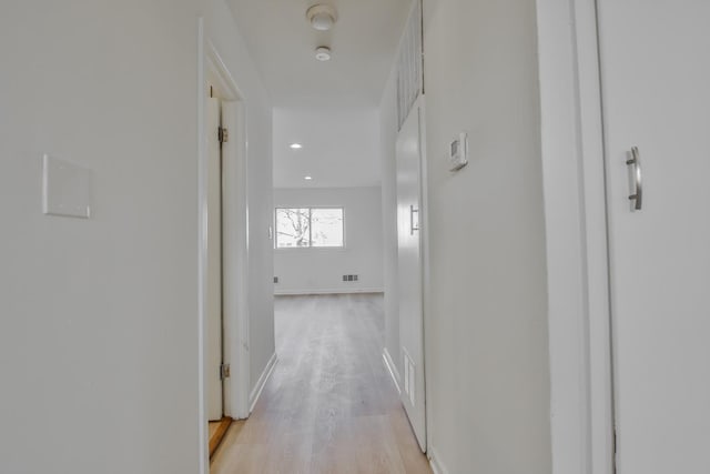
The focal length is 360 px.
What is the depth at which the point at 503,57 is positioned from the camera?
3.21 feet

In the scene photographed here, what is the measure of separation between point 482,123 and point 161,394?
1.33m

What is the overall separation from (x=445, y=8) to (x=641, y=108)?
0.99m

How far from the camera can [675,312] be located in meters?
0.72

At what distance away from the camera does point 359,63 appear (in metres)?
2.70

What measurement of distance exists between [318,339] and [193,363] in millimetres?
2914

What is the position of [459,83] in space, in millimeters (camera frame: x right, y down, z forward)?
(381, -556, 1316)

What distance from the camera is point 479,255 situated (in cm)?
116

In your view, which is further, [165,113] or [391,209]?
[391,209]

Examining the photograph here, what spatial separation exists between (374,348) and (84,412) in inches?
127

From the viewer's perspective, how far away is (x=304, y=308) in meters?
6.39

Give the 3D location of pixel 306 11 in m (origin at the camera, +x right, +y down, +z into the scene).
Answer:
(-0.27, -1.28, 2.05)

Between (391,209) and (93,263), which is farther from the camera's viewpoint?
(391,209)

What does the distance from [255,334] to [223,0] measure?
81.1 inches

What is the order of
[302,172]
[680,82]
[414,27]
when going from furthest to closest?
[302,172] → [414,27] → [680,82]

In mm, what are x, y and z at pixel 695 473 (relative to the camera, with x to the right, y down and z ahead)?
(680, 472, 724)

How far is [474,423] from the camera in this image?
122cm

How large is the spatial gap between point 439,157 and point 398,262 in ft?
3.54

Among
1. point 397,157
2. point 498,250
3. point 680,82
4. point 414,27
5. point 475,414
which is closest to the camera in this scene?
point 680,82

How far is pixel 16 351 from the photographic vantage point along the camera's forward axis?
24.6 inches

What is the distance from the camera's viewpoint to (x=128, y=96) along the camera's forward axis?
99 cm

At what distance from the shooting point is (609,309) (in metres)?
0.76
